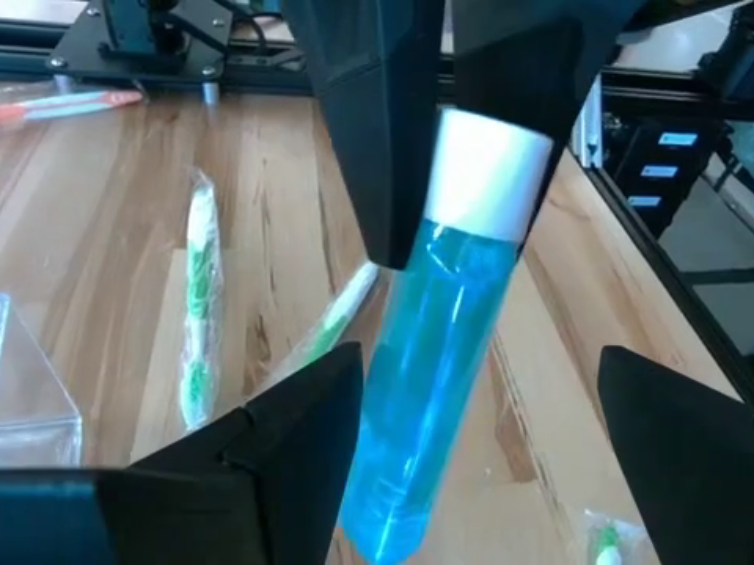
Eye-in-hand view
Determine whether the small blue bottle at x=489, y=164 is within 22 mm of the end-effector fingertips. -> nope
